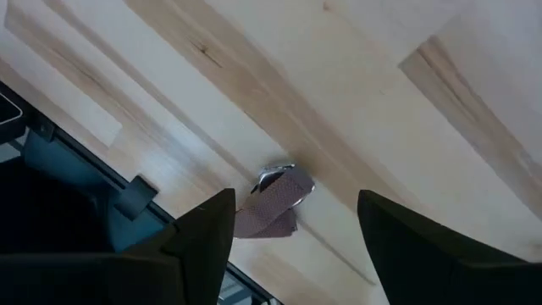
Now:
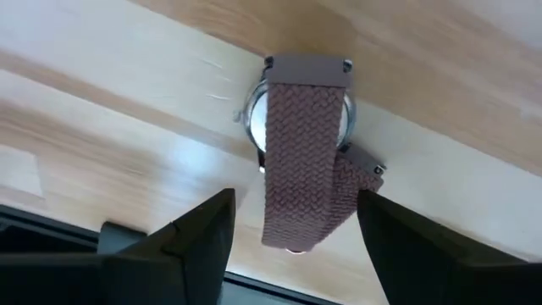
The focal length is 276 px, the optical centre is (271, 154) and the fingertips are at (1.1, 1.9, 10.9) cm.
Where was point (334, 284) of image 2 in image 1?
[263, 270]
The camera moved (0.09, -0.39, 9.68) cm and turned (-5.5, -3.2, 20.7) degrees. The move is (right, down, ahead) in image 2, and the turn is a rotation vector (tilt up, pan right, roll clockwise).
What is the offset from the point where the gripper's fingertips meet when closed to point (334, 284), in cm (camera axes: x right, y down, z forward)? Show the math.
Same point in image 1: (263, 270)
Lens distortion: small
Without the rotation = (263, 270) rotated by (5.5, 3.2, -20.7) degrees = (314, 234)
Disparity in y = 234 - 284 = -50 px
Pixels from centre = 234 - 154 = 80 px
Depth = (focal length * move down - pixels from centre * move ahead) / disparity = (276 * (-0.39) - 80 * 9.68) / (-50) = (-107.64 - 774.4) / (-50) = -882.04 / (-50) = 17.6 cm
Right of the camera = (x - centre x) * depth / focal length = (334 - 271) * 17.6 / 276 = 4.0 cm
Down from the camera = (y - centre y) * depth / focal length = (284 - 154) * 17.6 / 276 = 8.3 cm
From the fingertips = (right, down, depth) - fingertips = (4.0, 8.3, 17.6) - (1.1, 1.9, 10.9) = (2.9, 6.4, 6.7) cm
Is that point where the fingertips would close? no
